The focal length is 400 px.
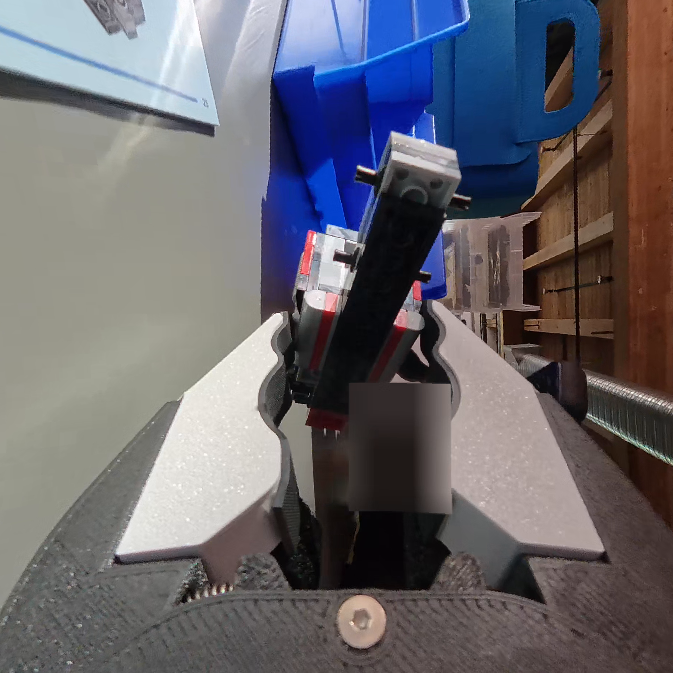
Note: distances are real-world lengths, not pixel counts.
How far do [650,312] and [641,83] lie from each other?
194.1 cm

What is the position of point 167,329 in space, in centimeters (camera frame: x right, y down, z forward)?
(-4.8, -0.1, 11.9)

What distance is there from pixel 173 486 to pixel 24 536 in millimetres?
28

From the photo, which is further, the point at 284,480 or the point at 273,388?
the point at 273,388

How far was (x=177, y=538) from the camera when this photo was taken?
0.210ft

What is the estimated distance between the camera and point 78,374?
0.088 meters

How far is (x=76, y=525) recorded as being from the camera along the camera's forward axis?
0.067m

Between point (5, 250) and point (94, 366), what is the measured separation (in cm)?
2.8

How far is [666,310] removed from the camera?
3339 millimetres

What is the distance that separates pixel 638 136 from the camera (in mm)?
3335

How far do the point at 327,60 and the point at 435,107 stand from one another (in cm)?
42.4

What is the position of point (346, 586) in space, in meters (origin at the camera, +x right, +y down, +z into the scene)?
(0.012, 0.242, 0.370)

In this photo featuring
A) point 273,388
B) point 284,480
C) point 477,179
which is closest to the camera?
point 284,480

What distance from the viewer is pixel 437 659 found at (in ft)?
0.146

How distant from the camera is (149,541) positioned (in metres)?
0.064

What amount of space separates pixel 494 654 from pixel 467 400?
0.051m

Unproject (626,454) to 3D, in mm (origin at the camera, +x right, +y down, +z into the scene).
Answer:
(2766, 1133, 3552)

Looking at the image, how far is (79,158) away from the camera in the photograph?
92 mm

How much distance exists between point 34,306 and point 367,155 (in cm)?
20.4

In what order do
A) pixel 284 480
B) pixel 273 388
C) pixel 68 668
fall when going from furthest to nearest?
pixel 273 388 → pixel 284 480 → pixel 68 668

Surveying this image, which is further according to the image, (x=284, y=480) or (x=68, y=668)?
(x=284, y=480)

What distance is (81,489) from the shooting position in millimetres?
86
